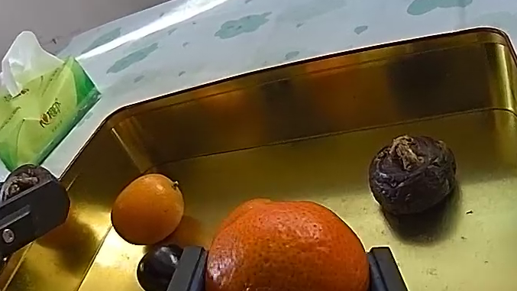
**Question:** To reach the smaller orange fruit near (147, 211), which way would the dark round fruit near (414, 169) need to slide across the image, right or left?
**Answer:** left

**Question:** In this photo, would you say the dark round fruit near (414, 169) is down or up from the big orange near (287, 276)?
**Answer:** up

**Question:** The dark round fruit near (414, 169) is the target. Which way does the big orange near (287, 276) have to move in the image to reach it, right or left?
**Answer:** right

**Question:** Given a maximum jaw aperture of 0.91 in, is the dark round fruit near (414, 169) too wide to be grasped between the jaws? Reply YES or NO.
**Answer:** YES

**Question:** If the robot picked up the big orange near (287, 276) and set it down at the dark round fruit near (414, 169), would the object move farther from the camera or closer to the camera?
**Answer:** farther

